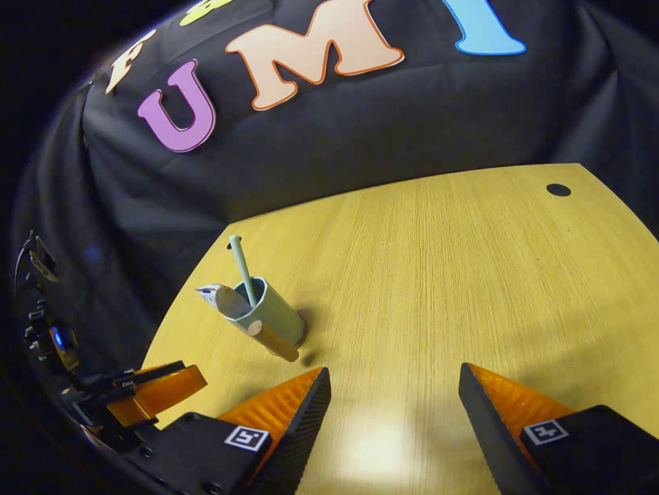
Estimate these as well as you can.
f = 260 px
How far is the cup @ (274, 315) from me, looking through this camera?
The distance between the lens and the cup @ (274, 315) is 309 mm.

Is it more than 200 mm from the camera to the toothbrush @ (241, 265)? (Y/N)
Y

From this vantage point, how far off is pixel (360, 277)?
The range from the camera to pixel (360, 277) is 409 mm.

